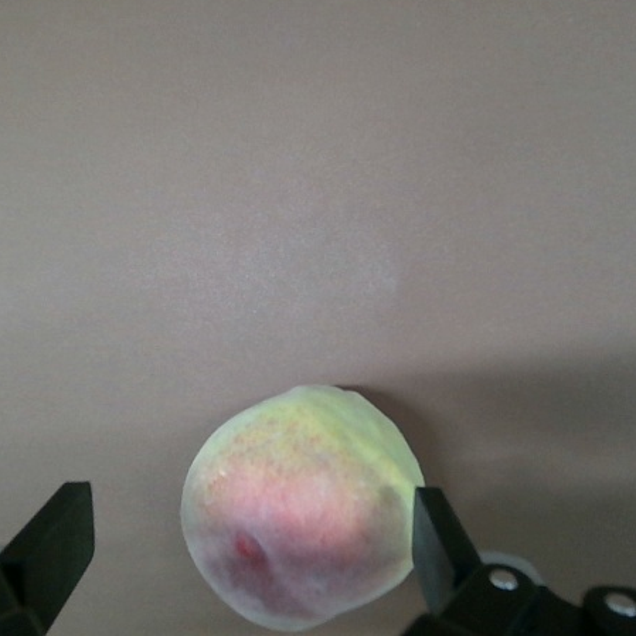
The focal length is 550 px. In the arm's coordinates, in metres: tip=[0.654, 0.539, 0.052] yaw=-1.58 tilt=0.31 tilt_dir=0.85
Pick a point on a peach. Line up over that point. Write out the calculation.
Peach: at (298, 524)
Where the gripper would land: (263, 492)
Offset right in the picture ≈ 0.011 m
Offset up in the picture ≈ -0.009 m
Picture right, in the arm's axes = (cos(yaw), sin(yaw)) = (cos(-1.58), sin(-1.58)) = (-0.009, -1.000)
Picture up, in the arm's axes = (-sin(yaw), cos(yaw)) = (1.000, -0.009)
Move = offset right × picture right + offset up × picture up = 0.011 × (-0.009, -1.000) + (-0.009) × (1.000, -0.009) = (-0.009, -0.011) m
New position = tip + move = (0.654, 0.539) + (-0.009, -0.011) = (0.645, 0.528) m
Distance to move = √((-0.009)² + (-0.011)²) = 0.014 m
Lined up before the move (within 0.02 m)? 0.014 < 0.02, so yes
